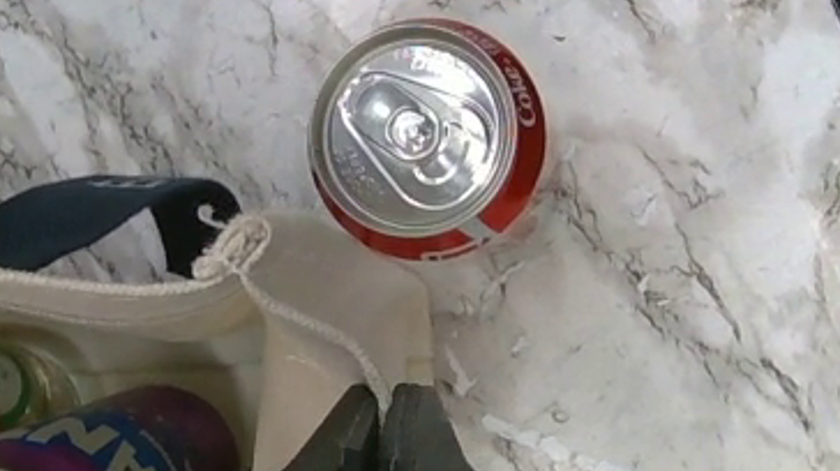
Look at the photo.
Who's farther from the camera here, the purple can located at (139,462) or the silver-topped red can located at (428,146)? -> the purple can
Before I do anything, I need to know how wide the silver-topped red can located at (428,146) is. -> 6.2 cm
